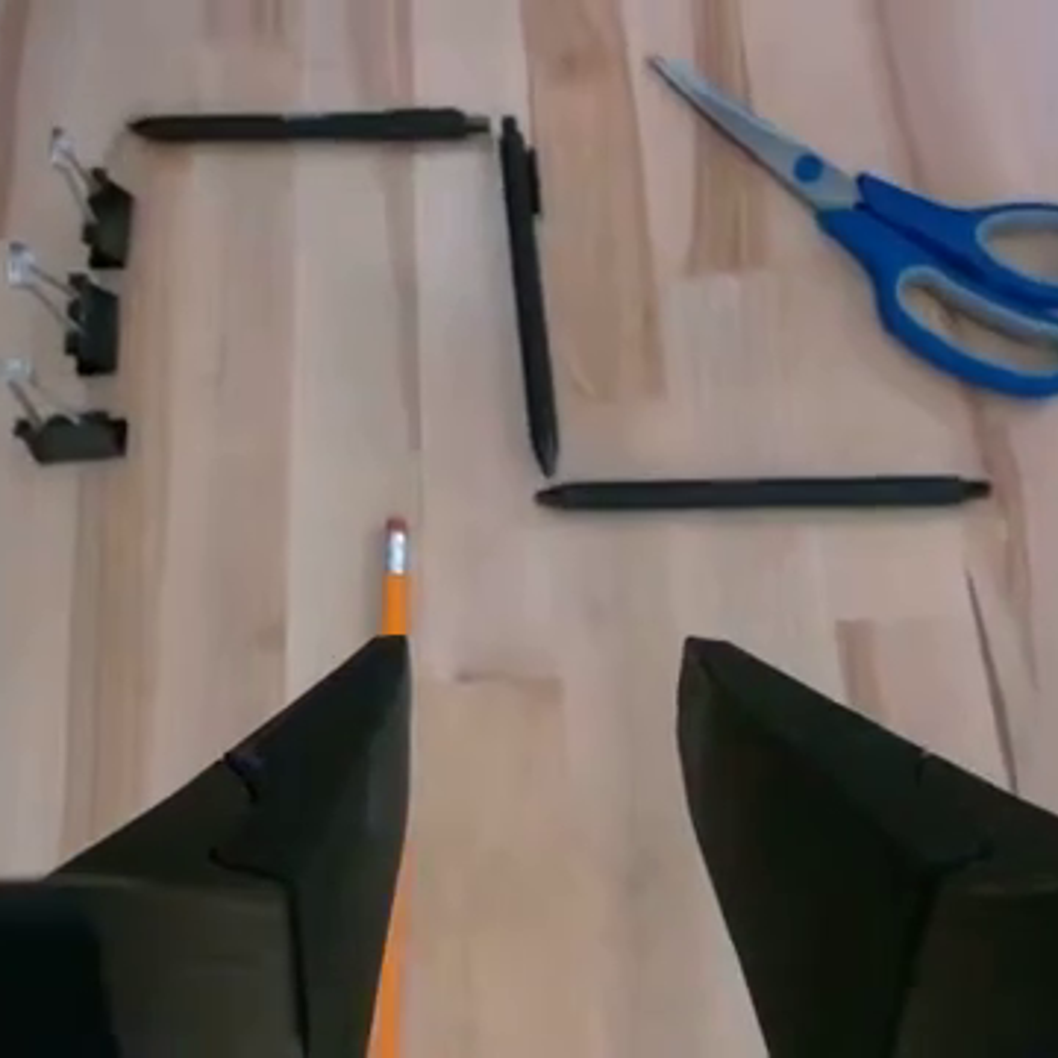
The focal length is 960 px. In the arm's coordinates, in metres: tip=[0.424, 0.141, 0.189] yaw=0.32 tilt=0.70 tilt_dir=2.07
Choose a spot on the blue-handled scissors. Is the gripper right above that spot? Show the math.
Blue-handled scissors: pixel (918, 242)
Where the gripper would land: (598, 789)
Offset right in the picture ≈ 0.119 m
Offset up in the picture ≈ 0.183 m
Picture right, in the arm's axes = (cos(yaw), sin(yaw)) = (cos(0.32), sin(0.32)) = (0.949, 0.315)
Picture up, in the arm's axes = (-sin(yaw), cos(yaw)) = (-0.315, 0.949)
Move = offset right × picture right + offset up × picture up = 0.119 × (0.949, 0.315) + 0.183 × (-0.315, 0.949) = (0.055, 0.211) m
New position = tip + move = (0.424, 0.141) + (0.055, 0.211) = (0.479, 0.352) m
Distance to move = √(0.055² + 0.211²) = 0.218 m
Lined up (within 0.02 m)? 0.218 ≥ 0.02, so no
